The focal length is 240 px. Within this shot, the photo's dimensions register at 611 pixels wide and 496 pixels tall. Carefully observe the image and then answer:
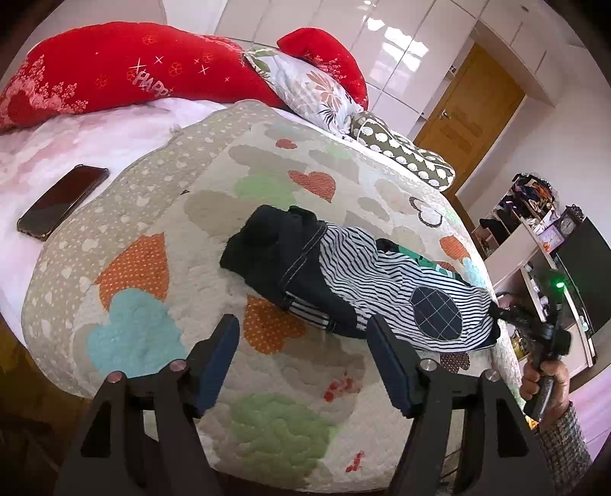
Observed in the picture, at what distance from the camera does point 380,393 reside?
19.5 cm

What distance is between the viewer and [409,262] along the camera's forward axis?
0.990 feet

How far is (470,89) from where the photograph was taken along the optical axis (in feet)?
5.631

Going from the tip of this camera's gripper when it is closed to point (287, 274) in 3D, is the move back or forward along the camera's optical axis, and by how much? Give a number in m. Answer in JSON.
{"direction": "forward", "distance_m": 0.079}

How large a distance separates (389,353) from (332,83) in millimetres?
896

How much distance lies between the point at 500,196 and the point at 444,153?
91.8 cm

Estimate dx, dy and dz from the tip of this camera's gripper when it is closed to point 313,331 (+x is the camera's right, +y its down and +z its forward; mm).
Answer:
(10, 37, 84)

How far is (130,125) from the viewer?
340 mm

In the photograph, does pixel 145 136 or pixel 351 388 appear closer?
pixel 351 388

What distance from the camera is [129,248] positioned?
18.5cm

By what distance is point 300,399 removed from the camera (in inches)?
6.61

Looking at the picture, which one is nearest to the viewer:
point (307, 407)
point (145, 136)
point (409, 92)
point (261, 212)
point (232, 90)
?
point (307, 407)

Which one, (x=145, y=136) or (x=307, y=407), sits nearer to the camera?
(x=307, y=407)

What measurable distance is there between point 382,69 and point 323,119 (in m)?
1.608

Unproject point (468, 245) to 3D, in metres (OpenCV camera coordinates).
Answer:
(0.432, -0.027, 0.504)

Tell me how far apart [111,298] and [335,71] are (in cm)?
96.0

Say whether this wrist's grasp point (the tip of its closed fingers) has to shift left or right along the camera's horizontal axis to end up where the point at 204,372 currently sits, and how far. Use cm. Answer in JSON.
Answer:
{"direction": "left", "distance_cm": 3.4}

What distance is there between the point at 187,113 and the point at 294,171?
319 mm

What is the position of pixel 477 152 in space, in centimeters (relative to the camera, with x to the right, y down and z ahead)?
(232.9, -138.2, 226.5)

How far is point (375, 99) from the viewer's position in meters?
1.702

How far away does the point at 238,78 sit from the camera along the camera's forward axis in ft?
1.649

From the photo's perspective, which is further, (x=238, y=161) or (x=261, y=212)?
(x=238, y=161)

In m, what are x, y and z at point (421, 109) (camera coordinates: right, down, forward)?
(1.104, -1.361, 1.669)

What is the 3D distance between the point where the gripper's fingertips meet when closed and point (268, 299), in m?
0.090

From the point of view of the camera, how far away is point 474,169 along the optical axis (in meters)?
2.448

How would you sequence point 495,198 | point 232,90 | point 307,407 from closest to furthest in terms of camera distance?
point 307,407, point 232,90, point 495,198

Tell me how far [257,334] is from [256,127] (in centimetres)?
46.1
